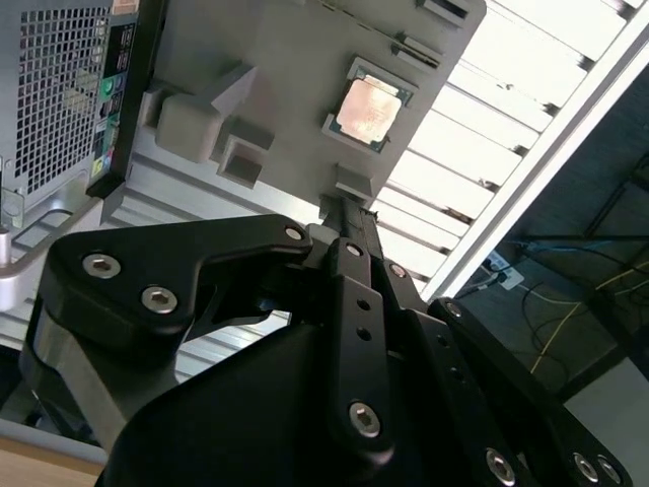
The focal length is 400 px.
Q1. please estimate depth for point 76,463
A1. 39.8 in

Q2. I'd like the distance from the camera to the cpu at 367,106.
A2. 12.6 in

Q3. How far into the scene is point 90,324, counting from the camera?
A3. 2.7 in

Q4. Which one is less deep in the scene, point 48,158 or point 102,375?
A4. point 102,375

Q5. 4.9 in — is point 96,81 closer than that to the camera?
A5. no

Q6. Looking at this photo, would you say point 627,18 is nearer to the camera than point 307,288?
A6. no

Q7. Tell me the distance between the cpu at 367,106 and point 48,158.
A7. 9.0 in

